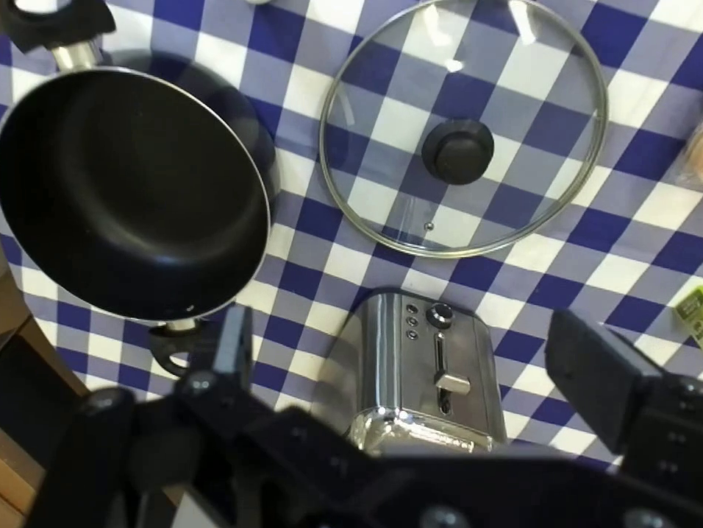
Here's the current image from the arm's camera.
Question: Tell me how wide the dark knob at (457, 152) is. No need to be exact.
Answer: 2 inches

Question: please estimate depth for the dark knob at (457, 152)
No need to be exact.
Answer: 18 inches

Question: Please compute the straight-line distance between the pot handle at (62, 28) and the lid at (467, 109). No need to be exact.
Answer: 13 inches

